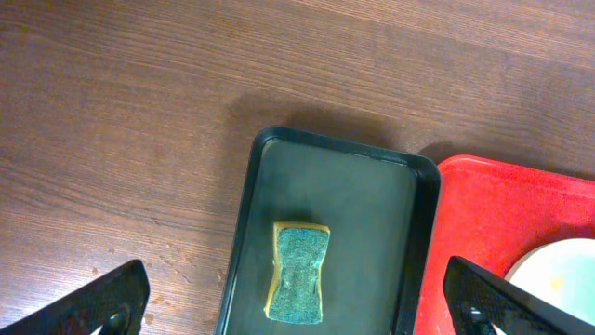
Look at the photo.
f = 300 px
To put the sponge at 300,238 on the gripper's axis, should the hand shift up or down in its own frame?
down
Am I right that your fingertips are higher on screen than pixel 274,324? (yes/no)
yes
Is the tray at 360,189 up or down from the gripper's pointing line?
down
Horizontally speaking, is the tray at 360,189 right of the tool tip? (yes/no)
yes
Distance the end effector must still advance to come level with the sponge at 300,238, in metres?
0.165 m
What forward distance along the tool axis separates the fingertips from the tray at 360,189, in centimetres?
21.5 cm
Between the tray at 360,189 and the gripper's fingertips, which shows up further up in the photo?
the tray at 360,189
